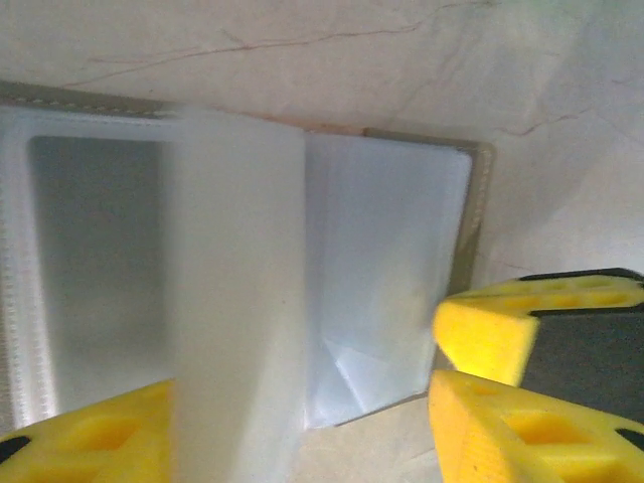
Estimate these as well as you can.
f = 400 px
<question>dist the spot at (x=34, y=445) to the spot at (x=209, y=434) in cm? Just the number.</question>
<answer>3.8</answer>
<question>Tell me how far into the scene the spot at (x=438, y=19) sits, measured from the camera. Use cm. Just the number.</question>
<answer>13.3</answer>
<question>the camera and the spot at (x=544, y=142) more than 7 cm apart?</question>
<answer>Yes.</answer>
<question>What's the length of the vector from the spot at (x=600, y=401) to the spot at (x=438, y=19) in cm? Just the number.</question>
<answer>12.8</answer>
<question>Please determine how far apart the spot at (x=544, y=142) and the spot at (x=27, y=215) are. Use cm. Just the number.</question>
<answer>19.1</answer>
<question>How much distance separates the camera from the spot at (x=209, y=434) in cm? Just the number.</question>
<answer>9.1</answer>
